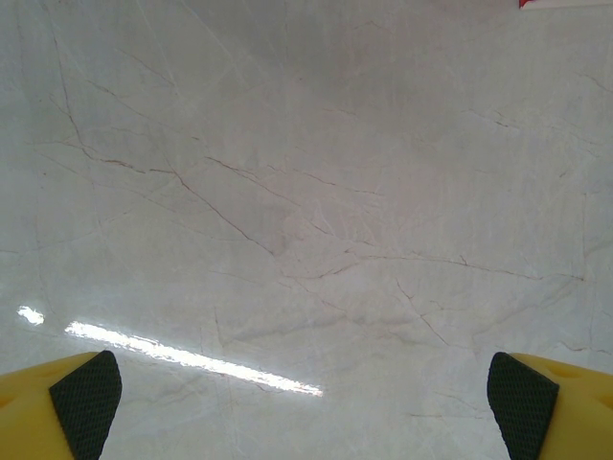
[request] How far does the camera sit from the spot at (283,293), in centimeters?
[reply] Around 18.9 centimeters.
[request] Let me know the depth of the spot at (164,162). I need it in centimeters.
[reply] Roughly 16.1 centimeters.
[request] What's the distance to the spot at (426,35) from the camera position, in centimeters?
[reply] It's roughly 18.1 centimeters from the lens.
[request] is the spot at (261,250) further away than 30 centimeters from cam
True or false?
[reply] false
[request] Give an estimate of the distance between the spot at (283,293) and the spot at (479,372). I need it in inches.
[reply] Roughly 5.7 inches in a straight line.
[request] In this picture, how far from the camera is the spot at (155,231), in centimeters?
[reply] The depth is 16.6 centimeters.
